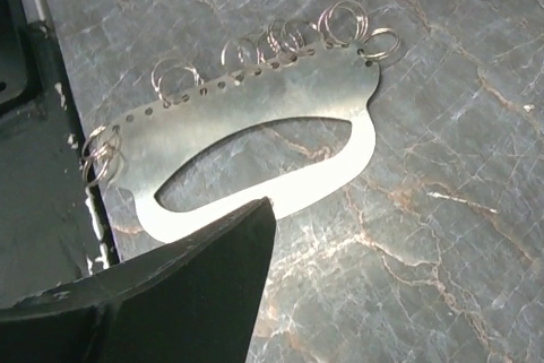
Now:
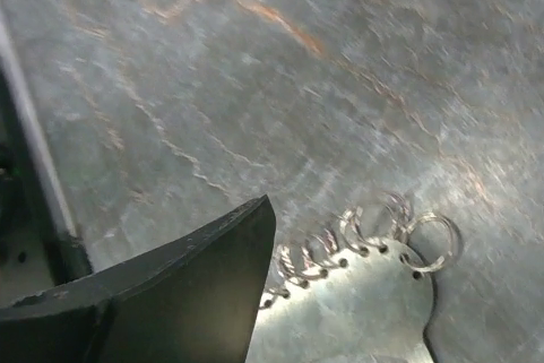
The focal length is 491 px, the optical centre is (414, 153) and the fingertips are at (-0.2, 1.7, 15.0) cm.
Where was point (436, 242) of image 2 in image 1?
[383, 46]
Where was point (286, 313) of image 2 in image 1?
[255, 84]
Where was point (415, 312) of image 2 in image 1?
[363, 88]
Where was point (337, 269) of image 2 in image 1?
[304, 56]
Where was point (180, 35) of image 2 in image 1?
out of view
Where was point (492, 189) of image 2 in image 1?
[431, 19]
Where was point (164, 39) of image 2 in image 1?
out of view
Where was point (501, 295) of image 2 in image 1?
[429, 84]
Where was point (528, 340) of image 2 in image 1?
[444, 112]
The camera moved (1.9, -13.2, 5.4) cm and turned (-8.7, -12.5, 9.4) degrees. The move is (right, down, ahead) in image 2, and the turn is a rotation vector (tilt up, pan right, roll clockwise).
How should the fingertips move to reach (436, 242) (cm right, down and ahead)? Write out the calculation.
In image 1: (383, 46)
Lens distortion: small
With the camera's turn undone = (383, 46) rotated by (8.7, 12.5, -9.4) degrees = (467, -38)
Shift in y = -38 - 242 = -280 px
Pixels from centre = -38 - 153 = -191 px
Depth = (focal length * move down - pixels from centre * move ahead) / shift = (491 * (-13.2) - (-191) * 5.4) / (-280) = (-6481.2 - (-1031.4)) / (-280) = -5449.8 / (-280) = 19.5 cm
Right of the camera = (x - centre x) * depth / focal length = (436 - 414) * 19.5 / 491 = 0.9 cm
Down from the camera = (y - centre y) * depth / focal length = (242 - 153) * 19.5 / 491 = 3.5 cm
From the fingertips = (right, down, depth) - fingertips = (0.9, 3.5, 19.5) - (-0.2, 1.7, 15.0) = (1.1, 1.8, 4.5) cm
Between the fingers? no
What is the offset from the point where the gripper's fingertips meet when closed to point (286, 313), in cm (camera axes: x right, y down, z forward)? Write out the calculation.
In image 1: (255, 84)
Lens distortion: small
With the camera's turn undone = (255, 84) rotated by (8.7, 12.5, -9.4) degrees = (349, 29)
Shift in y = 29 - 313 = -284 px
Pixels from centre = 29 - 153 = -124 px
Depth = (focal length * move down - pixels from centre * move ahead) / shift = (491 * (-13.2) - (-124) * 5.4) / (-284) = (-6481.2 - (-669.6)) / (-284) = -5811.6 / (-284) = 20.5 cm
Right of the camera = (x - centre x) * depth / focal length = (286 - 414) * 20.5 / 491 = -5.3 cm
Down from the camera = (y - centre y) * depth / focal length = (313 - 153) * 20.5 / 491 = 6.7 cm
From the fingertips = (right, down, depth) - fingertips = (-5.3, 6.7, 20.5) - (-0.2, 1.7, 15.0) = (-5.1, 5.0, 5.5) cm
Between the fingers? no
